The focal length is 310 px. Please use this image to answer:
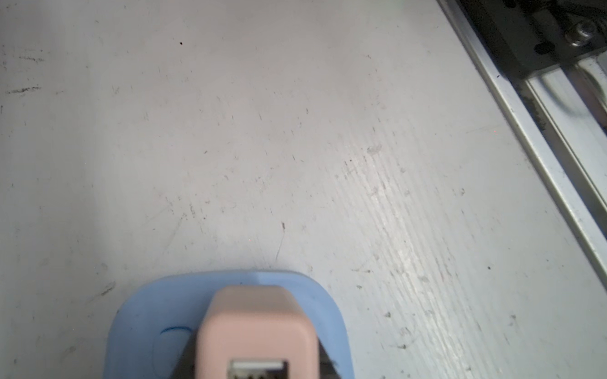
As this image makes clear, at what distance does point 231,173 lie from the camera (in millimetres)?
164

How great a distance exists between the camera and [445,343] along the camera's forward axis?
16.0 cm

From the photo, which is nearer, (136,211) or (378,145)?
(136,211)

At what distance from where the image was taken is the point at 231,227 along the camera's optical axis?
15.8cm

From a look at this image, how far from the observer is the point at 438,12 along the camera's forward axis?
0.20 m

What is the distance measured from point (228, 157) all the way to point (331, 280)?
0.08m

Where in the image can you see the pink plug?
(257,327)

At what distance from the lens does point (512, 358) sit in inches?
6.41

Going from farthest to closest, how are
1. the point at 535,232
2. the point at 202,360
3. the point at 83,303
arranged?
the point at 535,232
the point at 83,303
the point at 202,360

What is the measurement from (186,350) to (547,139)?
204mm

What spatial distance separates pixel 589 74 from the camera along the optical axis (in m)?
0.20

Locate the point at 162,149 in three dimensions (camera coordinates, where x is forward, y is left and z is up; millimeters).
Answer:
(162, 80, 21)

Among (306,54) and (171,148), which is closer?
(171,148)

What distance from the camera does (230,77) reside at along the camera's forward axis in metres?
0.17

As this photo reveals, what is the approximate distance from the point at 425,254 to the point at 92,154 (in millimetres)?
185

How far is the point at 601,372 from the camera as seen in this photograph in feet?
0.54

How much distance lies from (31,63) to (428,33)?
0.25 meters

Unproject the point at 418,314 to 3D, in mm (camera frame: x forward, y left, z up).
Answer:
(161, -52, -55)
